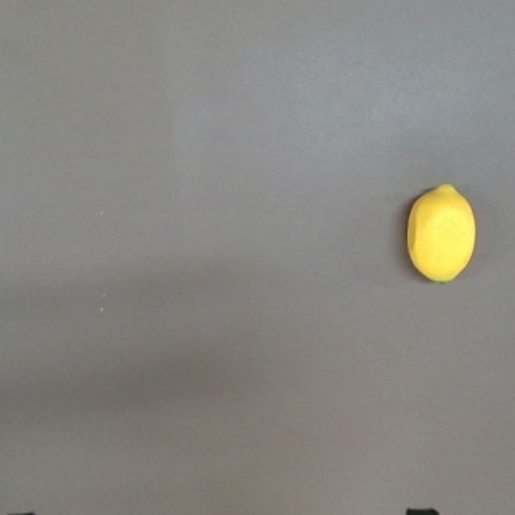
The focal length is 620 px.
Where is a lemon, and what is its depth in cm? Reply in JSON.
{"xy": [440, 236], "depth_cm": 56.6}
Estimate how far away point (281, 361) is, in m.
0.642
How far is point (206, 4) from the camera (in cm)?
57.2
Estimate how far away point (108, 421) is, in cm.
65.8
